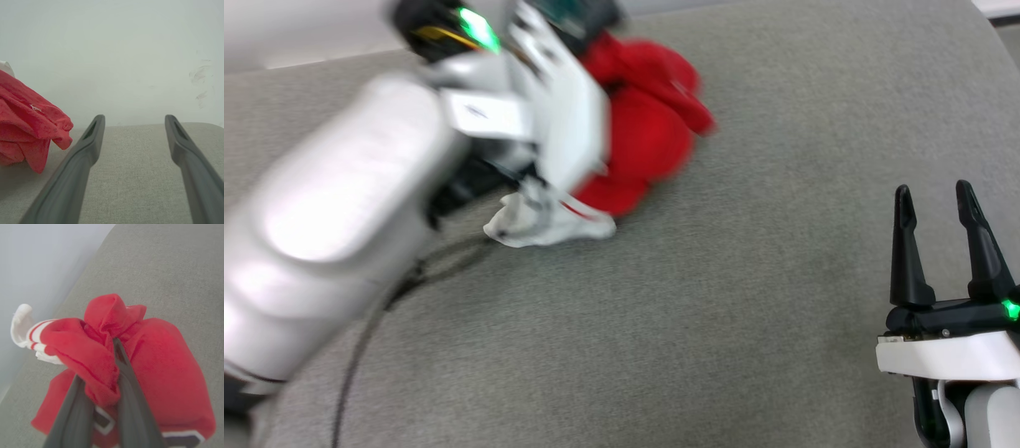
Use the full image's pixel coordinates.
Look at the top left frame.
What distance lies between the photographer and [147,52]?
541 millimetres

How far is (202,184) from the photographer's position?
2.27 inches

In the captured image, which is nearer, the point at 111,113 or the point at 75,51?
the point at 75,51

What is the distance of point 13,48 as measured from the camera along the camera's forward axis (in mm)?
575

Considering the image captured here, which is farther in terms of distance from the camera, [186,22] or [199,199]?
[186,22]

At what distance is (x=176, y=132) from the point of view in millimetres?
84

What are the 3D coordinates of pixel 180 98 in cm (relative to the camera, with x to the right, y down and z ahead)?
(28.5, -5.8, 59.5)

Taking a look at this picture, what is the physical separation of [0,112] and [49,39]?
432 millimetres

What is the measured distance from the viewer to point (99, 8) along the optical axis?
19.82 inches

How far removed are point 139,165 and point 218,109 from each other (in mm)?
524

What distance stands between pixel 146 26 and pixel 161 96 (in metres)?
0.262

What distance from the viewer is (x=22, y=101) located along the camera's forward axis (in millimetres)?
240

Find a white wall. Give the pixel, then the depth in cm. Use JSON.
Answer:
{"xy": [136, 56], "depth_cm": 54.9}

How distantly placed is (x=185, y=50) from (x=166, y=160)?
428mm

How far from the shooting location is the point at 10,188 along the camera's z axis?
10.80 inches

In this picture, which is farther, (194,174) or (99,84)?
(99,84)

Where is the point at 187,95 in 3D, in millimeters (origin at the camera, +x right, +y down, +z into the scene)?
(310, -67, 589)

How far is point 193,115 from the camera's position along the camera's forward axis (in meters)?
0.621
